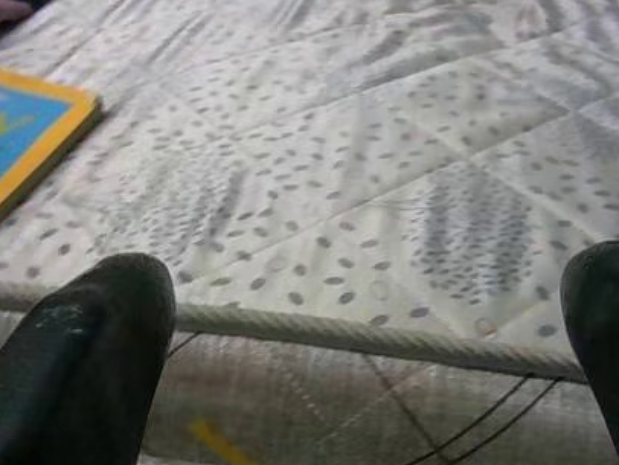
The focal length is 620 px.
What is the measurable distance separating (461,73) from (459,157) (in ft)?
0.36

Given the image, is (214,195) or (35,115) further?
(35,115)

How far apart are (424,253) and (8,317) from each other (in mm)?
190

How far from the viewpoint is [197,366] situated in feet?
0.86

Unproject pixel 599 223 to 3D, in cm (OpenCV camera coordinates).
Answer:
(14.9, -0.4, 31.3)

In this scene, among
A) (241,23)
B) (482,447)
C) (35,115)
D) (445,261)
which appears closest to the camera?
(482,447)

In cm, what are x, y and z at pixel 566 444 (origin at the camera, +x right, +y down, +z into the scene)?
(10.2, 8.4, 24.1)

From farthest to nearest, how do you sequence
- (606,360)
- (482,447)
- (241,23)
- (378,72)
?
1. (241,23)
2. (378,72)
3. (482,447)
4. (606,360)

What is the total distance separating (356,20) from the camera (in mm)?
515

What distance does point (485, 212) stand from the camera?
320 mm

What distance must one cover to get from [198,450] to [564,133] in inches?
11.06

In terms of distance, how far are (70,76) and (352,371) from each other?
30.8cm

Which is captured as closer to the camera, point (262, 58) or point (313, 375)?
point (313, 375)

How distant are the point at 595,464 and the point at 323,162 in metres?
0.20

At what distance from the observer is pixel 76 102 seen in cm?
39.0

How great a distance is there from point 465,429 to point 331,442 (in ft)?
0.18

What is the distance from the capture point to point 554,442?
0.24 metres

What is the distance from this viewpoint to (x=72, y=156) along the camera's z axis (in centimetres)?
36.4

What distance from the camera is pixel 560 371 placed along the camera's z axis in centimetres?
24.7

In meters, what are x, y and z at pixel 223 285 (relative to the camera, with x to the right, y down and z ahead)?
(-0.039, 0.024, 0.282)

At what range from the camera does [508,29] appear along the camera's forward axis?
50.5 cm

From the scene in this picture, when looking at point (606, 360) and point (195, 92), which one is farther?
point (195, 92)

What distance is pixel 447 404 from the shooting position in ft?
0.81
